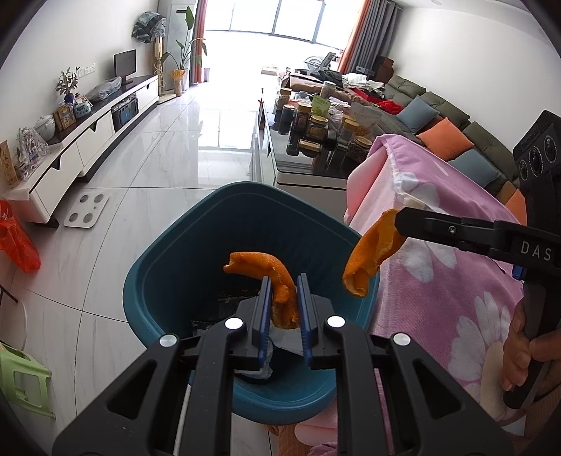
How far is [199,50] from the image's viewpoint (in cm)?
191.5

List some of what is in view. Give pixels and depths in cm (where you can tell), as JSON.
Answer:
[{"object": "curled orange peel", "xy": [266, 272], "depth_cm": 12.1}, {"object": "pink flowered cloth", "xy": [455, 280], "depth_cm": 12.3}, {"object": "teal bin", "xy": [168, 266]}]

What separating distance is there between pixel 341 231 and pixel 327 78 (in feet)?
8.208

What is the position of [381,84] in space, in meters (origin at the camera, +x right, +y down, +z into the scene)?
(1.204, -1.729, 2.022)

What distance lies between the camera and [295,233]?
230 millimetres

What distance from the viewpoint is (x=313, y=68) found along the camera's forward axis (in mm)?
2257

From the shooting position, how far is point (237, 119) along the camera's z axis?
1.755 m

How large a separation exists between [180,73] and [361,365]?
281.9 cm

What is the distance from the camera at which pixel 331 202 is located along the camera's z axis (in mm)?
800

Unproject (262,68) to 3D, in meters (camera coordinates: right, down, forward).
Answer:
(-0.376, -2.808, 3.081)

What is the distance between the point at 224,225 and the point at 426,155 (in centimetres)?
32.2

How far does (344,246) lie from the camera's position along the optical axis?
209 mm

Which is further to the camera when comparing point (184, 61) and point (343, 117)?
point (184, 61)

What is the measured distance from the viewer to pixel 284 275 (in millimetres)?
119

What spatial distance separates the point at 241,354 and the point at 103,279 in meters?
0.887

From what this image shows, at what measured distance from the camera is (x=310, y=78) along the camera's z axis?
199.7 cm

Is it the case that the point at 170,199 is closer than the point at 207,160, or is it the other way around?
the point at 170,199

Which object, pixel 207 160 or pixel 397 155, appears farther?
pixel 207 160
